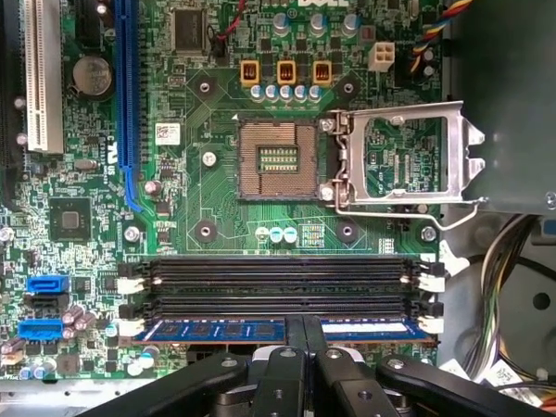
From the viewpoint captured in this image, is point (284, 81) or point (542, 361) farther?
point (542, 361)

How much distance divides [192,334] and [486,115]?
0.173 metres

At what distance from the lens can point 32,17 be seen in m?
0.177

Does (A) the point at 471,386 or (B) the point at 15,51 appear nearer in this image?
(A) the point at 471,386

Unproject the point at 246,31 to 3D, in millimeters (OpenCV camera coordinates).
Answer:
(-16, -93, 192)

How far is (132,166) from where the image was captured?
18.2cm

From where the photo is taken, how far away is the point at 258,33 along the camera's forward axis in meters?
0.192

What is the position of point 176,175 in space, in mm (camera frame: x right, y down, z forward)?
(-54, -17, 194)

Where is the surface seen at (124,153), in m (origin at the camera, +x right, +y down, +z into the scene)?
(-0.078, -0.028, 0.185)

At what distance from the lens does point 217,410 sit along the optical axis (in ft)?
0.328

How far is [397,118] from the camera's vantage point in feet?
0.594

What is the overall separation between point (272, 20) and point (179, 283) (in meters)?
0.145

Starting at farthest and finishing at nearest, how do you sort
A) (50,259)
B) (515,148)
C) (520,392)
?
(50,259) → (520,392) → (515,148)

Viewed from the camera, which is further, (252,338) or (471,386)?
(252,338)

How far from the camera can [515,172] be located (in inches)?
5.81

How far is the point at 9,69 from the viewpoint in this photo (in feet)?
0.598

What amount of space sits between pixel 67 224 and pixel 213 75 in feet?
0.364

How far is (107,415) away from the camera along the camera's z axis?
0.263 ft

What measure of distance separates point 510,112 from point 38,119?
216 millimetres

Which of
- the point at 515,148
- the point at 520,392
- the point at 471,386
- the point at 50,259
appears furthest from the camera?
the point at 50,259

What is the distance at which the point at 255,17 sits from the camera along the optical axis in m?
0.192

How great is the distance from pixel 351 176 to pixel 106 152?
130 mm

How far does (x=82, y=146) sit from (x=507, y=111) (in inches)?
8.02
